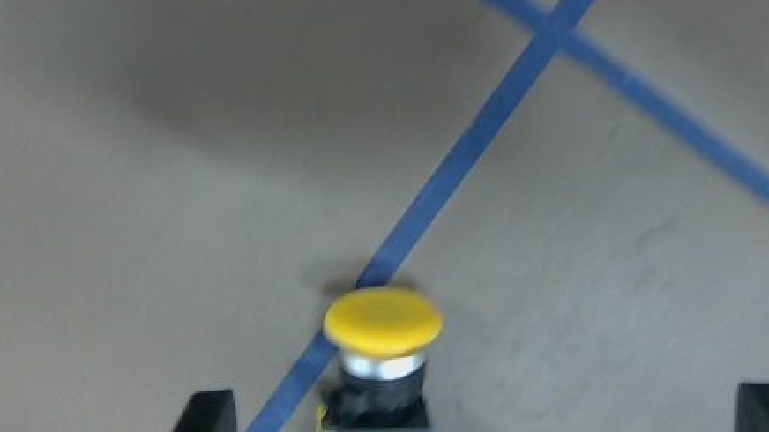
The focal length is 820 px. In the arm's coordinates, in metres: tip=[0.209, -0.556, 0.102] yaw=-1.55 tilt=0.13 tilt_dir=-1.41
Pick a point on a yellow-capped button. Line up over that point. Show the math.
Yellow-capped button: at (388, 321)
Spot straight below the gripper: (408, 250)
Error right in the picture ~ -0.008 m
Error up in the picture ~ -0.022 m
Picture right, in the arm's axes = (cos(yaw), sin(yaw)) = (cos(-1.55), sin(-1.55)) = (0.021, -1.000)
Picture up, in the arm's axes = (-sin(yaw), cos(yaw)) = (1.000, 0.021)
Move = error right * picture right + error up * picture up = -0.008 * (0.021, -1.000) + (-0.022) * (1.000, 0.021) = (-0.022, 0.008) m
New position = tip + move = (0.209, -0.556) + (-0.022, 0.008) = (0.187, -0.548) m
Length of the move = sqrt((-0.022)**2 + 0.008**2) = 0.023 m
Already lined up (within 0.02 m)? 0.023 >= 0.02, so no
